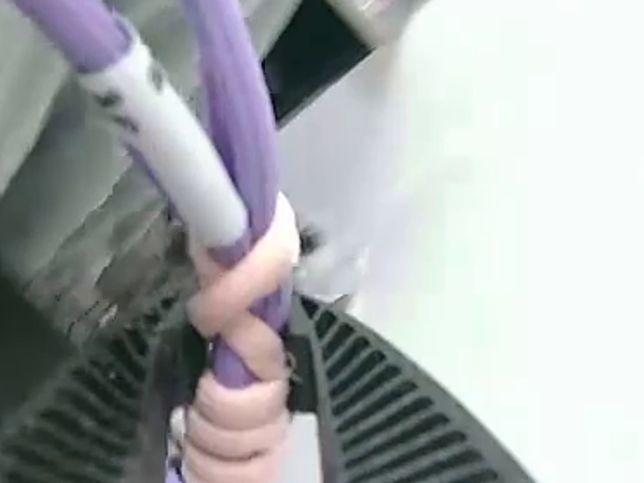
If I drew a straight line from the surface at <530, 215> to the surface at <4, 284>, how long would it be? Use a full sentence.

The straight-line distance between the surface at <530, 215> and the surface at <4, 284> is 1.09 m.

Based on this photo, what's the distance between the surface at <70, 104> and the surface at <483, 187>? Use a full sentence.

The estimated distance from the surface at <483, 187> to the surface at <70, 104> is 1.06 m.

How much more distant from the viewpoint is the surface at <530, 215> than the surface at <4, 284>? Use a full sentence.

Behind the surface at <4, 284>, at a greater camera distance, sits the surface at <530, 215>, by 0.93 m.

